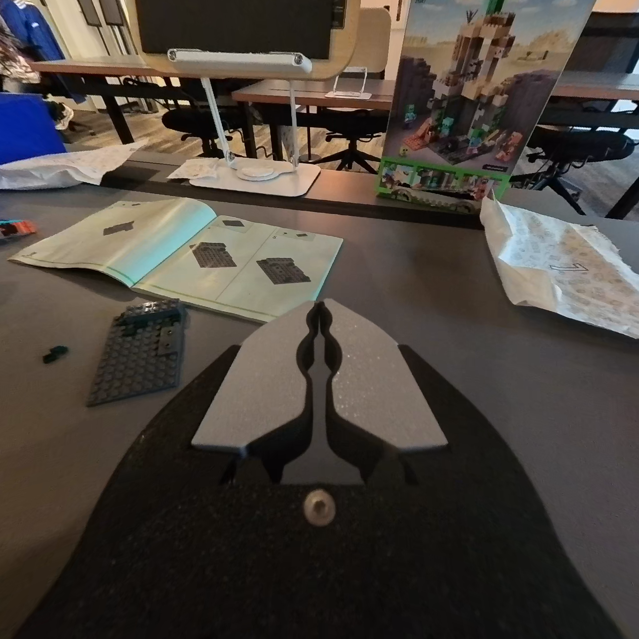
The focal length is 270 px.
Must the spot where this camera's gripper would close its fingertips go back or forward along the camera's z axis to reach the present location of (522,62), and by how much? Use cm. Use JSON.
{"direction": "forward", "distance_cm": 17.4}

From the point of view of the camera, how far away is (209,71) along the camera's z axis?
1.334ft

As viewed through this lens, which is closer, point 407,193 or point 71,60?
point 407,193

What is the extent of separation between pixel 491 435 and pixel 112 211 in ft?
1.785

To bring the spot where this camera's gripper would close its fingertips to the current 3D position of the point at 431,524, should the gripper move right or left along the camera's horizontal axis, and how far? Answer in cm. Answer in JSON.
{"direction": "right", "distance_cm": 1.9}

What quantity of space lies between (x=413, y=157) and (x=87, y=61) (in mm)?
2524

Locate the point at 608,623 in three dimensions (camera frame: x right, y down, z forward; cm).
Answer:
(4.4, 4.6, 4.0)

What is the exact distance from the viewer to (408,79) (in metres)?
0.367

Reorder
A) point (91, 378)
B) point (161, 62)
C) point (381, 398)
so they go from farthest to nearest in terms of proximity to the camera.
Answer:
point (161, 62) > point (91, 378) > point (381, 398)

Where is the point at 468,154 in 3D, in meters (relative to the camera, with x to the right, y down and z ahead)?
(0.216, -0.238, 0.389)

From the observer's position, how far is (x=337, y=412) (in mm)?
72

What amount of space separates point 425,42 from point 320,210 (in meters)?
0.238

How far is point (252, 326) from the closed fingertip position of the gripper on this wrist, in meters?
0.137

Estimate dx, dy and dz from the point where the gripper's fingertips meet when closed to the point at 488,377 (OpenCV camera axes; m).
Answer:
(0.143, 0.058, 0.083)

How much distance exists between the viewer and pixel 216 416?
71 millimetres

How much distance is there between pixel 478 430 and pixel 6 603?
0.239 metres

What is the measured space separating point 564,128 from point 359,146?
187.8 cm

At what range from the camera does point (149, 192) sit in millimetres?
476

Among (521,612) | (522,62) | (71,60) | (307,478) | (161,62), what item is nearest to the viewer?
(521,612)

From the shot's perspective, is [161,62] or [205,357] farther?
[161,62]

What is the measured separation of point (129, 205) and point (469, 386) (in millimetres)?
538

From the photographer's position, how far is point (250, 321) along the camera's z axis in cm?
26.9

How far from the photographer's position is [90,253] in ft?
1.057

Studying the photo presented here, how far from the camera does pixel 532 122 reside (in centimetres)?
34.4

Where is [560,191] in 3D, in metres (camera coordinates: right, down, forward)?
(1.714, -0.913, 1.908)

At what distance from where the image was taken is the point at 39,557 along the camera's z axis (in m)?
0.147

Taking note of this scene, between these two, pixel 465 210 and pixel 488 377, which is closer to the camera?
pixel 488 377
